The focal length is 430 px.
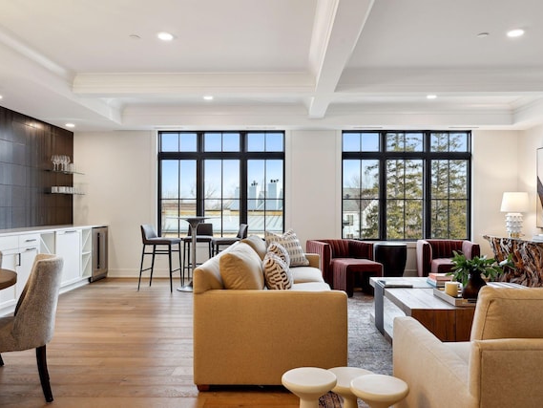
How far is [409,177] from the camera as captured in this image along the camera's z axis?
23.8ft

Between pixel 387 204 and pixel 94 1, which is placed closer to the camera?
pixel 94 1

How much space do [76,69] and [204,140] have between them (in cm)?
274

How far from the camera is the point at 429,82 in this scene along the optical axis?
4877 millimetres

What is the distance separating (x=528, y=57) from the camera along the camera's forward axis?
14.4 feet

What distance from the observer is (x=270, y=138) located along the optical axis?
7313mm

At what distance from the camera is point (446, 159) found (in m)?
7.24

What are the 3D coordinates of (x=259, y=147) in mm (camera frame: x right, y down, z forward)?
(-213, -968, 7313)

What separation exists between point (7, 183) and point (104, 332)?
107 inches

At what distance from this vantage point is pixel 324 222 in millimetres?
7020

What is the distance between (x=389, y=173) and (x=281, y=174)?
73.2 inches

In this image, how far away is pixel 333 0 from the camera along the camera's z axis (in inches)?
116

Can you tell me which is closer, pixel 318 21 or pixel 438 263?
pixel 318 21

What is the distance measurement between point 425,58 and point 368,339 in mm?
2901

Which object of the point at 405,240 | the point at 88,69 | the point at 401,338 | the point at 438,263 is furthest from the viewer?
the point at 405,240

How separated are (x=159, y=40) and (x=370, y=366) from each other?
3.36 metres

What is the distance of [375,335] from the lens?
3.85 metres

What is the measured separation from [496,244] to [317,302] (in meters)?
4.57

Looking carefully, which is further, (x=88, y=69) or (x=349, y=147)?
(x=349, y=147)

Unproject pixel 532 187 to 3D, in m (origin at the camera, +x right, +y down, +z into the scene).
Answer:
(4.09, -0.25, 6.63)

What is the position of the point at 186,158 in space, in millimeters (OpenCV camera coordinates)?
(-1462, -788, 7325)

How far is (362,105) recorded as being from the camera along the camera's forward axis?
6.57 metres

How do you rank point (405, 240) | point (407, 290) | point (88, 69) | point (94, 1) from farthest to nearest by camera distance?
point (405, 240)
point (88, 69)
point (407, 290)
point (94, 1)
